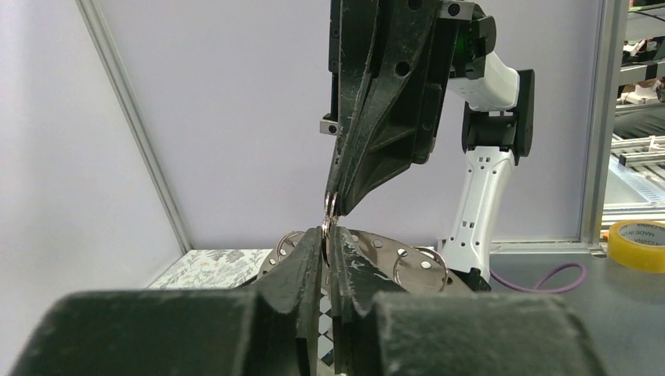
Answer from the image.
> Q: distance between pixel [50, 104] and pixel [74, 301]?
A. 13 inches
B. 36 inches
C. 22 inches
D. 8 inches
B
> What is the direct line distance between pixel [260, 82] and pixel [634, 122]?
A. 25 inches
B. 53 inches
B
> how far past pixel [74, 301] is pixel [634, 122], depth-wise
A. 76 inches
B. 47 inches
B
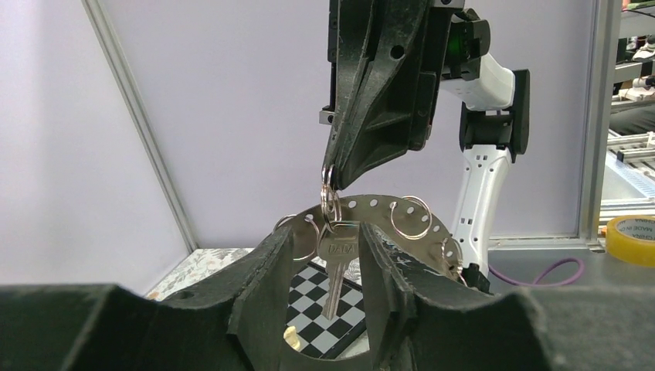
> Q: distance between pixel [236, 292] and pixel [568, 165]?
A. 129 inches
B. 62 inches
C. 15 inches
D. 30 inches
D
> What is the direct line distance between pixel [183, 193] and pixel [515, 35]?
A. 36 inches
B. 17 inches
A
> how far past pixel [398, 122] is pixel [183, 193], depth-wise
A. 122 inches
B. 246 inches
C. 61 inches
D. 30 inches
D
